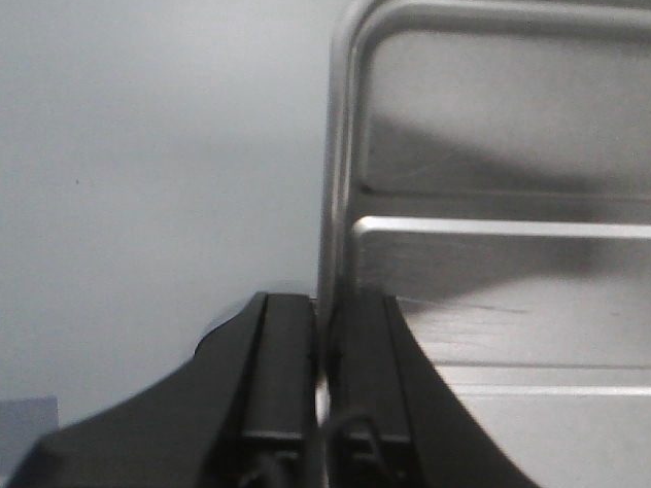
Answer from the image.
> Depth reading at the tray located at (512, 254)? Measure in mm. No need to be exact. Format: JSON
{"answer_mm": 138}
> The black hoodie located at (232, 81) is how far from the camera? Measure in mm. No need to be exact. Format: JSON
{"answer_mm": null}
